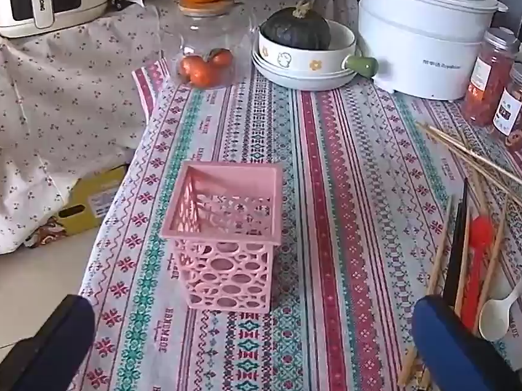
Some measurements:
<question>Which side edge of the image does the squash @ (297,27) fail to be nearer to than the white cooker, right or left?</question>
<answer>right</answer>
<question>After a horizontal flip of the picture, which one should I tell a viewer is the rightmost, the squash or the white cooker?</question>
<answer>the squash</answer>
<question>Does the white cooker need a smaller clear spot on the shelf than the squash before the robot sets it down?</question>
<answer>no</answer>
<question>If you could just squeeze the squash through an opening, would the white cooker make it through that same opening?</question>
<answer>no</answer>
